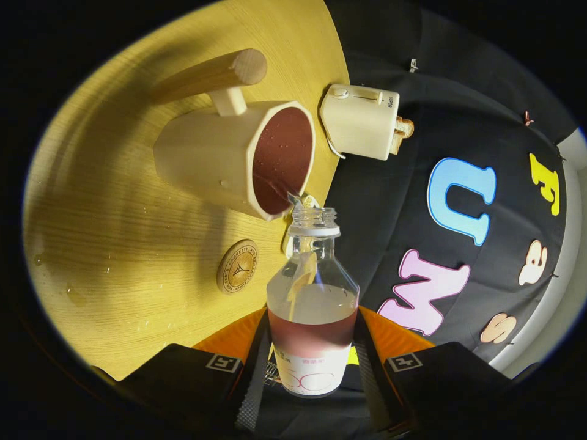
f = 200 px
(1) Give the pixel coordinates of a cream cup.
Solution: 225,161
